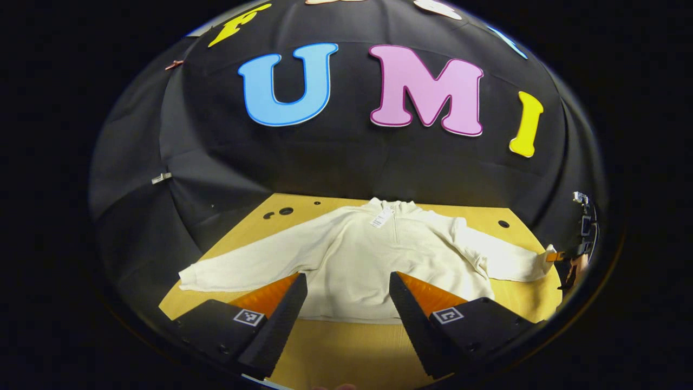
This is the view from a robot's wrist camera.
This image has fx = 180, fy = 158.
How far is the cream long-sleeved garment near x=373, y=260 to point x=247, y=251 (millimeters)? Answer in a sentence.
The direct distance between the cream long-sleeved garment near x=373, y=260 and point x=247, y=251 works out to 340 millimeters.
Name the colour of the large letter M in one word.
Pink
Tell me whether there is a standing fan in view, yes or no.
No, there isn't.
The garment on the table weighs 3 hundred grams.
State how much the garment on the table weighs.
3 hundred grams
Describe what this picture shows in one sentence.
A long-sleeved top is laid out on a wooden surface in front of gripper jaws, with large colourful letters on a black backdrop behind it.
